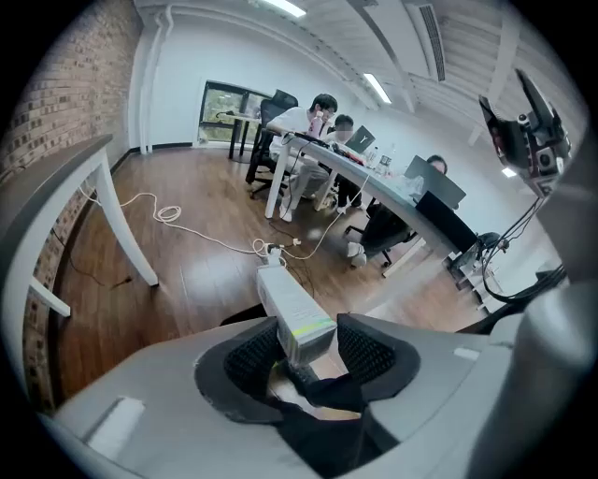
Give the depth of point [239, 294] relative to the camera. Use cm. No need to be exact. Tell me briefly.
76 cm.
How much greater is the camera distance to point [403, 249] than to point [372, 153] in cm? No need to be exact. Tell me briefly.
Depth difference is 97 cm.
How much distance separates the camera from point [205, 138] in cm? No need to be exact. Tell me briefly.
About 214 cm.
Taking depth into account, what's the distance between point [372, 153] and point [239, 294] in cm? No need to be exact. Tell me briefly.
roughly 151 cm
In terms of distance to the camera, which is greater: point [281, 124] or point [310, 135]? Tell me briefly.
Looks like point [281, 124].
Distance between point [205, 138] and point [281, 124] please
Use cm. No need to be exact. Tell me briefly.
roughly 241 cm
